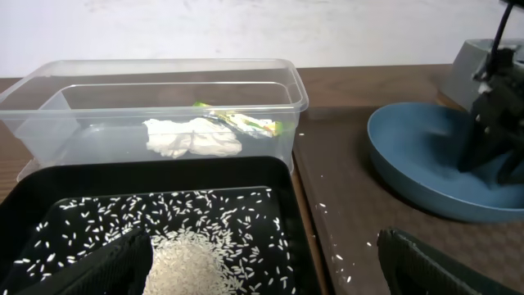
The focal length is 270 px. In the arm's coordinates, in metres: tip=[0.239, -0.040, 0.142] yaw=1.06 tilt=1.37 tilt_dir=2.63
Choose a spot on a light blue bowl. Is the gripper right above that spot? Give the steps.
Light blue bowl: pixel (415, 130)
Going straight down, the gripper lands: below the picture
Offset right in the picture ≈ 0.235 m
Offset up in the picture ≈ 0.281 m
Picture right, in the arm's axes = (cos(yaw), sin(yaw)) = (cos(1.06), sin(1.06)) = (0.489, 0.872)
Picture up, in the arm's axes = (-sin(yaw), cos(yaw)) = (-0.872, 0.489)
Move = offset right · picture right + offset up · picture up = 0.235 · (0.489, 0.872) + 0.281 · (-0.872, 0.489) = (-0.130, 0.342) m
Goal = tip + move = (0.239, -0.040) + (-0.130, 0.342) = (0.109, 0.302) m
Distance to move = √((-0.130)² + 0.342²) = 0.366 m
Lined up (within 0.02 m)? 0.366 ≥ 0.02, so no
